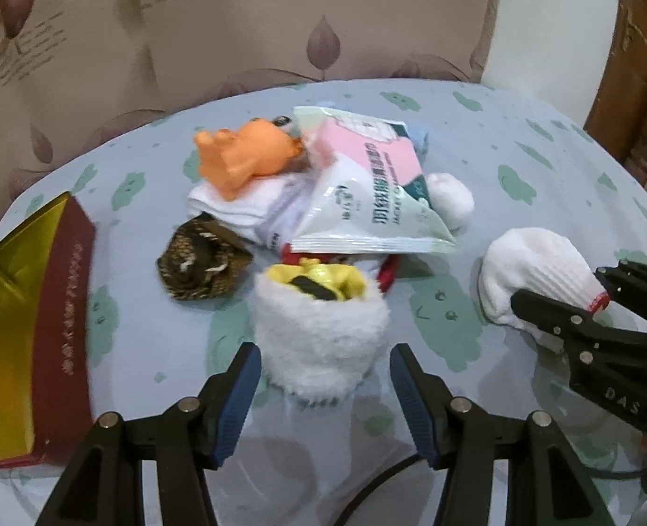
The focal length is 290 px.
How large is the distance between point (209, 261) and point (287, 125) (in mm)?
111

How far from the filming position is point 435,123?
0.309 m

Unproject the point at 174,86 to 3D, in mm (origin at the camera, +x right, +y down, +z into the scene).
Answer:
(-219, -262, 326)

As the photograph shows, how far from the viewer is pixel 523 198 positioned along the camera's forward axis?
223 millimetres

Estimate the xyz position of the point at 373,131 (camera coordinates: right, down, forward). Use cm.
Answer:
(3.4, -8.9, 18.0)

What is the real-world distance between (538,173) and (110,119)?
60.5cm

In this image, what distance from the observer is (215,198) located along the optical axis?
0.198 meters

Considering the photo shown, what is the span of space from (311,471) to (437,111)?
412 millimetres

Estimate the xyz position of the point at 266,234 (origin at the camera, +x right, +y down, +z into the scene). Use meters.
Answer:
(-0.035, -0.018, 0.177)

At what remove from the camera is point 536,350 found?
0.138m

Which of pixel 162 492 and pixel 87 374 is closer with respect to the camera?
pixel 162 492

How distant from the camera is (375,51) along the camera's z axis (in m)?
0.363

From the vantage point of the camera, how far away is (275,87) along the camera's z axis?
0.385m

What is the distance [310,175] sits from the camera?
0.655ft

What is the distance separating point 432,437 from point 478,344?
101 mm

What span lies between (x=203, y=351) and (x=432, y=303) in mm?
138

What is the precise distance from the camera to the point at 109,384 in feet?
0.435

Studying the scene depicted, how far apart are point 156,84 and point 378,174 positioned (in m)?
0.385

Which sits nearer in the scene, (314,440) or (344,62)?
(314,440)

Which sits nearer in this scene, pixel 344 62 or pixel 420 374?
pixel 420 374

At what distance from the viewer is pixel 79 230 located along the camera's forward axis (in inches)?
7.40

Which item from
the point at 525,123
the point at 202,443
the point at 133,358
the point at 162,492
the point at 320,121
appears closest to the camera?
the point at 162,492

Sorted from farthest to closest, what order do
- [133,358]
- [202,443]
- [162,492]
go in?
[133,358], [202,443], [162,492]
